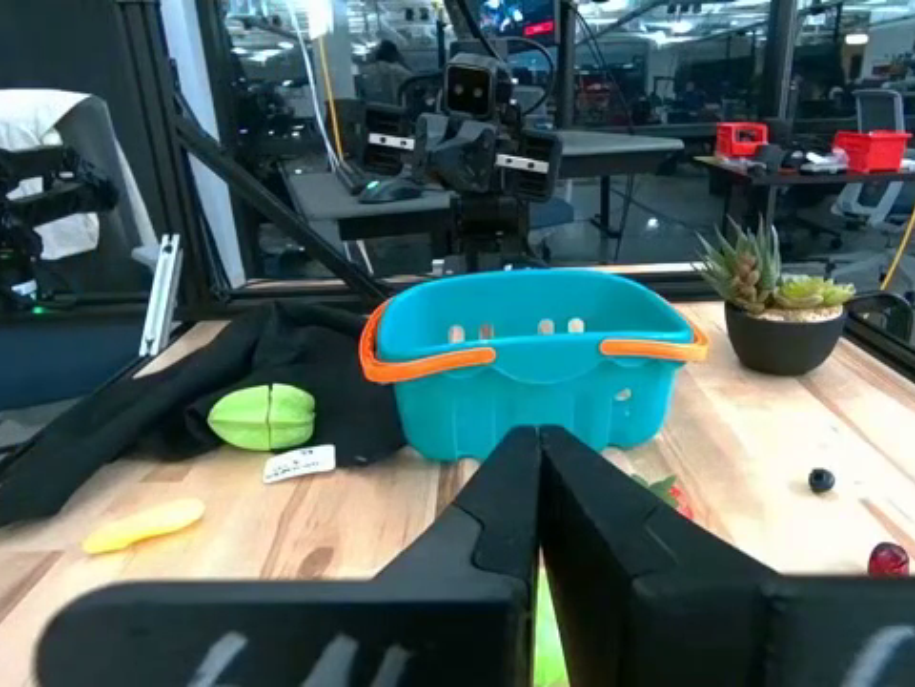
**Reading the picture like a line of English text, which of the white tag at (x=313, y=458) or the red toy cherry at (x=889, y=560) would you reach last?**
the red toy cherry

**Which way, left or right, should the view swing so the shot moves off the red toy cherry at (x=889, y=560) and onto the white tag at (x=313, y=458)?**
left

